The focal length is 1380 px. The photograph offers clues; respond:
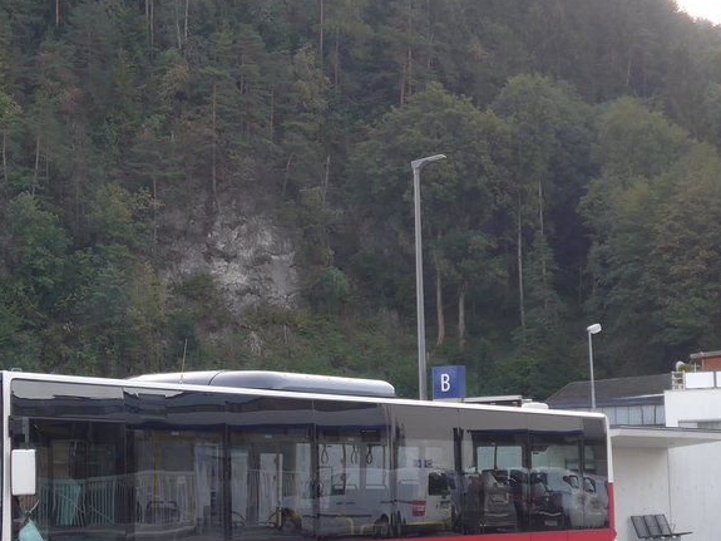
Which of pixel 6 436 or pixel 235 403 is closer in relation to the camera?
pixel 6 436

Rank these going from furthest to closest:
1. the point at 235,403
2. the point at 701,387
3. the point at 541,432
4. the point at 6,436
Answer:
the point at 701,387, the point at 541,432, the point at 235,403, the point at 6,436

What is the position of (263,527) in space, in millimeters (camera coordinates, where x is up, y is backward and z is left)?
(-2688, -14322, 1005)

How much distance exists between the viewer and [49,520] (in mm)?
12031

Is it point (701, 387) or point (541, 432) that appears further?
point (701, 387)

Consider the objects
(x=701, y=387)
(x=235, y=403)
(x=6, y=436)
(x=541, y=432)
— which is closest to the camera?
(x=6, y=436)

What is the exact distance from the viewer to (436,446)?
55.8 feet

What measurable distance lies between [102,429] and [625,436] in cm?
1795

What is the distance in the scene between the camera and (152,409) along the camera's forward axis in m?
13.3

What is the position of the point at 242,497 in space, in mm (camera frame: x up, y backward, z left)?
(-2347, -14160, 1215)

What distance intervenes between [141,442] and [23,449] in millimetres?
1584

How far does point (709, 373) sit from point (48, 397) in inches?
2561

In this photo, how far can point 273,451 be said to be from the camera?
47.9 feet

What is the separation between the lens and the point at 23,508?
11.8 metres

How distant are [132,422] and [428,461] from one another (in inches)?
192

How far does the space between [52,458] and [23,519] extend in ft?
2.14

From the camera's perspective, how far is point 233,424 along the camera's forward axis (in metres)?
14.2

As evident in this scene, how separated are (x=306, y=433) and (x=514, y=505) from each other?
14.5 ft

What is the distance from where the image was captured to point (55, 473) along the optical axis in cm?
1218

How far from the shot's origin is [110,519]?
12.6 metres

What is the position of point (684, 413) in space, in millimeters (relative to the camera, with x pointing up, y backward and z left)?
(-7364, -72355, -16521)

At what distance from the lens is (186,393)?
13796 mm
